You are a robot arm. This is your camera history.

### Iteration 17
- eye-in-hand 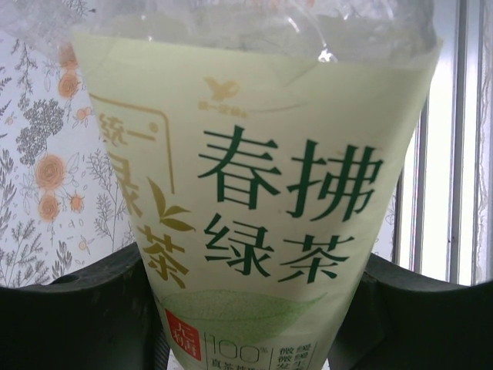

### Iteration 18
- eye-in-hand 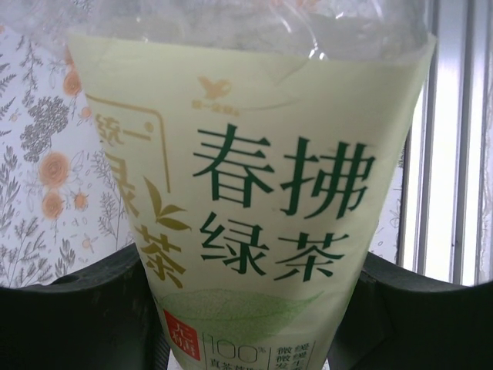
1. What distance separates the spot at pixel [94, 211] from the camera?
33.8 centimeters.
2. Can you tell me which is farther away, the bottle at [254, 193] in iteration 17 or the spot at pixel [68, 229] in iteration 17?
The spot at pixel [68, 229] in iteration 17.
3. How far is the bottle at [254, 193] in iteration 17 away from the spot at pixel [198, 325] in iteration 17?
4.2 centimeters.
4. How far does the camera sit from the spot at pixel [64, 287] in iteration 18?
6.5 centimeters.
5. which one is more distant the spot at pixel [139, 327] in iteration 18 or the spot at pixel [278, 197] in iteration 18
The spot at pixel [139, 327] in iteration 18.
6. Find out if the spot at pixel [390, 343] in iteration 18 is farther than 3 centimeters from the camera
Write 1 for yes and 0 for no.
1
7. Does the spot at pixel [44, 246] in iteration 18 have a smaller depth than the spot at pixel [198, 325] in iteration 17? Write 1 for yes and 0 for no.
0
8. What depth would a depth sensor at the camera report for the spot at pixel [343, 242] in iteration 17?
6.1 centimeters.
